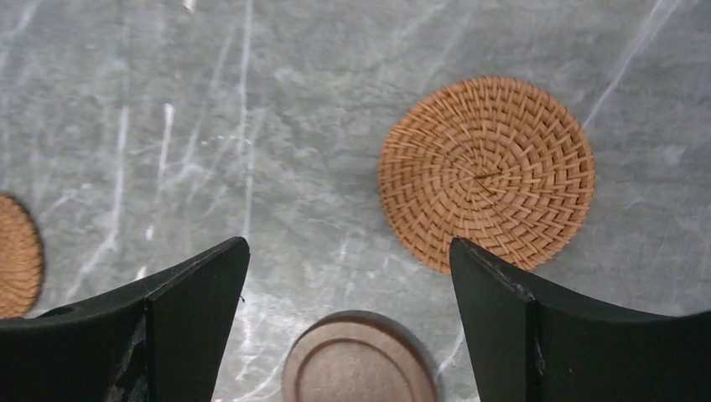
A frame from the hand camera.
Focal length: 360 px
Check whether the distance from the camera to the dark brown coaster at (359, 363) is below 40 cm. Write 1 for yes and 0 for no.
1
What's the spatial distance between the dark brown coaster at (359, 363) and the spot at (221, 63)? Answer in a sentence.
The distance of the dark brown coaster at (359, 363) from the spot at (221, 63) is about 19.7 cm.
From the spot at (244, 358), how far is the spot at (459, 123)? Answer in a sentence.
The estimated distance from the spot at (459, 123) to the spot at (244, 358) is 18.9 cm.
If I'm looking through this camera, how far away is the spot at (459, 123)? Answer in a sentence.
Looking through the camera, the spot at (459, 123) is about 18.1 cm away.
Checking: how far is the spot at (283, 186) from my camera right now? Answer in a sentence.
The spot at (283, 186) appears at a camera distance of 21.4 cm.
Which is nearer in depth, the spot at (558, 258) or the spot at (105, 289)? Answer in a sentence.
The spot at (558, 258) and the spot at (105, 289) differ in depth, and the closer of them is the spot at (558, 258).
Give the depth of the spot at (244, 358) relative to the camera. Answer in a sentence.
Measured from the camera, the spot at (244, 358) is 22.6 cm away.
Give the 3D distance separating the spot at (558, 258) and the spot at (105, 289). Answer in a sentence.
The vector from the spot at (558, 258) to the spot at (105, 289) has a length of 29.6 cm.
